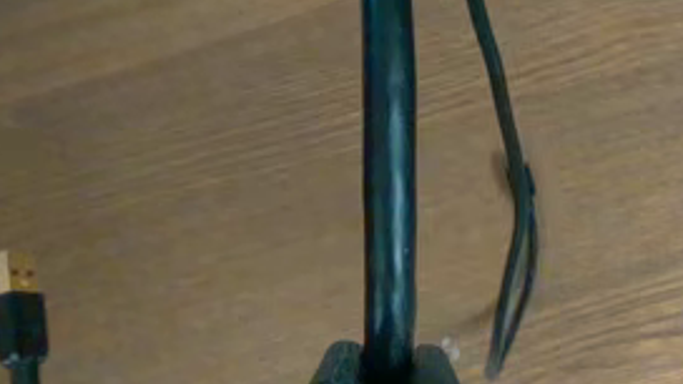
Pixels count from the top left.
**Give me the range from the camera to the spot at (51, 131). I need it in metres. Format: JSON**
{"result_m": 0.600}

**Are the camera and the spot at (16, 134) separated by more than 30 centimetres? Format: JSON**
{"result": true}

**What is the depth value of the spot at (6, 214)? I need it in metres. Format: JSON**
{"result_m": 0.596}

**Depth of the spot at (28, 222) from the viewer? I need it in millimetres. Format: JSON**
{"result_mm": 590}

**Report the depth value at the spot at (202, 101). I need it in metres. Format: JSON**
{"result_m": 0.572}

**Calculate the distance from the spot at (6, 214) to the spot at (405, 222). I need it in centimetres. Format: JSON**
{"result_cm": 56.1}

